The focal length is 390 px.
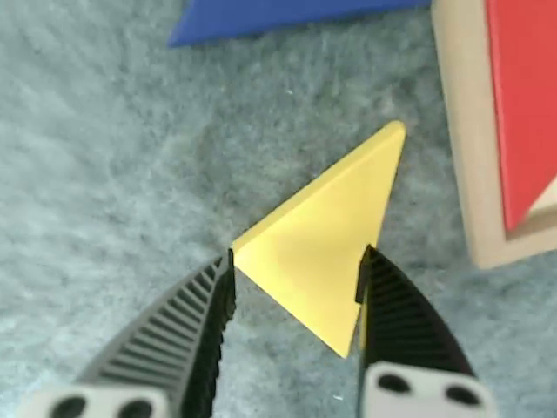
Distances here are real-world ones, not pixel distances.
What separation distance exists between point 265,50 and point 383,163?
0.159ft

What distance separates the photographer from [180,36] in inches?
3.91

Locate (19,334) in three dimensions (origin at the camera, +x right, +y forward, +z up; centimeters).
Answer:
(-10.3, 15.8, -5.0)

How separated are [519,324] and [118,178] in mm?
168

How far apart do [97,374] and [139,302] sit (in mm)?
75

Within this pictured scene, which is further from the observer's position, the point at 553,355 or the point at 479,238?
the point at 553,355

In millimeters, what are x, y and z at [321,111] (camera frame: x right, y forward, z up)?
(14, 120, 30)

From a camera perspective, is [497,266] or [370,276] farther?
[497,266]

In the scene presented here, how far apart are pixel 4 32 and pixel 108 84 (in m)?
0.030

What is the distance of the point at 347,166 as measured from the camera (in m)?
0.123

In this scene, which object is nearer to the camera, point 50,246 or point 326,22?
point 326,22

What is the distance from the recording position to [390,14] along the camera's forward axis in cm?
10.9

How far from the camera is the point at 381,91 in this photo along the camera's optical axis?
118 millimetres

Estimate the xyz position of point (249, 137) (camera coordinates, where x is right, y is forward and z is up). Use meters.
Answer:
(-0.009, 0.123, 0.023)

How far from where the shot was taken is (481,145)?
119 millimetres

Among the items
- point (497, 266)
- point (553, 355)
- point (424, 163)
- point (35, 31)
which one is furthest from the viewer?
point (553, 355)

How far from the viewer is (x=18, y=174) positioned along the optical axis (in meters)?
0.127

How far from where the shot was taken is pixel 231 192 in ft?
0.432

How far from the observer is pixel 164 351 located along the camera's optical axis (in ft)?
0.281

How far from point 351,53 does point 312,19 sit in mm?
19

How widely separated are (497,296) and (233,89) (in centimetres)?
13.0

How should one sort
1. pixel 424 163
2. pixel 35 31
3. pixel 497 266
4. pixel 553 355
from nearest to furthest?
pixel 35 31 → pixel 424 163 → pixel 497 266 → pixel 553 355

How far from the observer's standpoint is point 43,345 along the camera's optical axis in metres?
0.160
